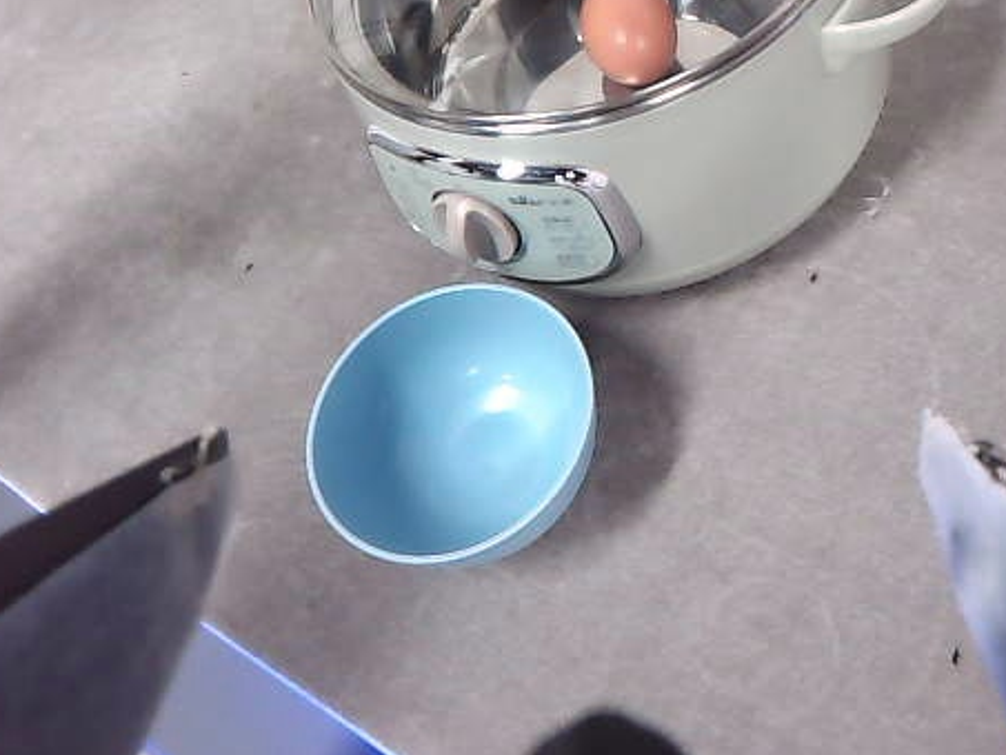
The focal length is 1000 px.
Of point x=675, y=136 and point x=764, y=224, point x=675, y=136 is higher.
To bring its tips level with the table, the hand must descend 0.270 m.
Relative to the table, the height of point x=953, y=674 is 0.000 m.
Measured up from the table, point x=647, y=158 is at 0.110 m.
